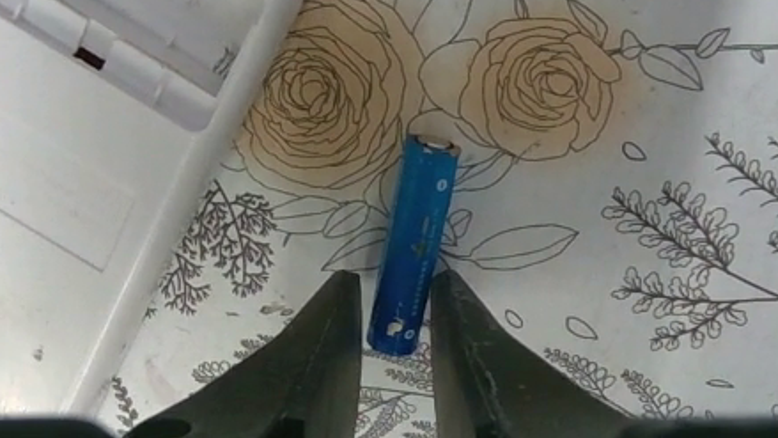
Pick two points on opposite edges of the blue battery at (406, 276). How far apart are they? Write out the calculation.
Actual span ~ 4.4 cm
Edge pixels: (391, 353), (434, 139)
Span in the image = sqrt((434 - 391)**2 + (353 - 139)**2) = 218 px
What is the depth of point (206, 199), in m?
0.15
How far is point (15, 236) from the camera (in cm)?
14.4
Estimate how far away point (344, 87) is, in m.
0.14
